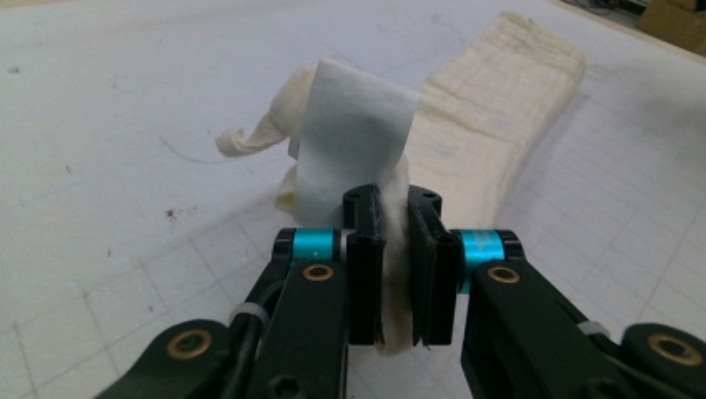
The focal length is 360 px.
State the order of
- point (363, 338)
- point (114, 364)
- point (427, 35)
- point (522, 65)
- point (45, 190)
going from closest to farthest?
1. point (363, 338)
2. point (114, 364)
3. point (45, 190)
4. point (522, 65)
5. point (427, 35)

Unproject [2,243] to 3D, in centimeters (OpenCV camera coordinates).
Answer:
(-13.5, 1.7, 13.9)

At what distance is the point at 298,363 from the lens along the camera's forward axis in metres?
0.05

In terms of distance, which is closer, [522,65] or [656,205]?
[656,205]

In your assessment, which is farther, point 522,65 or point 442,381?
point 522,65

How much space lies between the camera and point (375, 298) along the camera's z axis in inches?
3.11

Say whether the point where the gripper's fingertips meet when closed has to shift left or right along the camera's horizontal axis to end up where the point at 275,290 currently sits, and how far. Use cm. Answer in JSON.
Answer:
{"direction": "left", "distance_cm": 2.5}

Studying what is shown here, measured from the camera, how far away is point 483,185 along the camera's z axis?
0.616ft

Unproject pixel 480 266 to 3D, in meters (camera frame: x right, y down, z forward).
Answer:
(0.026, 0.014, 0.074)

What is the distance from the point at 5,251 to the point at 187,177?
0.232 feet

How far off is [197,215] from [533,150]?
19.4 cm

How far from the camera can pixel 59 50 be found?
233mm

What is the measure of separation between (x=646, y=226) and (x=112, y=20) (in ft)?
1.24

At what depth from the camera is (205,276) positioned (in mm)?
140

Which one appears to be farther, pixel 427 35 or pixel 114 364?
pixel 427 35

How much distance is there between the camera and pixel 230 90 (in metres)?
0.23

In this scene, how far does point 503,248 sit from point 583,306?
0.331 feet

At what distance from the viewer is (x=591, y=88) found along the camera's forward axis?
11.61 inches

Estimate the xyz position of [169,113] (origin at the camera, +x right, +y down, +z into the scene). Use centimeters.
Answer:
(-10.5, -4.9, 20.4)

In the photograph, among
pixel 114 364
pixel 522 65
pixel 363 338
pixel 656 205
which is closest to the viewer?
pixel 363 338

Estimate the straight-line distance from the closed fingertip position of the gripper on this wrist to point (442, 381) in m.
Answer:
0.06

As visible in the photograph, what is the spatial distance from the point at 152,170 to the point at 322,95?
106 mm

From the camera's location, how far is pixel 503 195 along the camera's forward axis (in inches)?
7.37

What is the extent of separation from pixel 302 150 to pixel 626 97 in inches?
11.81

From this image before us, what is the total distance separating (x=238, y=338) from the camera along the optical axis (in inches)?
2.41

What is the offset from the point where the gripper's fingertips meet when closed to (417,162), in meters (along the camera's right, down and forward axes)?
(0.025, -0.028, 0.081)

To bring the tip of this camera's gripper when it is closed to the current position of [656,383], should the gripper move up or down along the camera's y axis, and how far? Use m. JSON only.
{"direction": "down", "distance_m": 0.020}
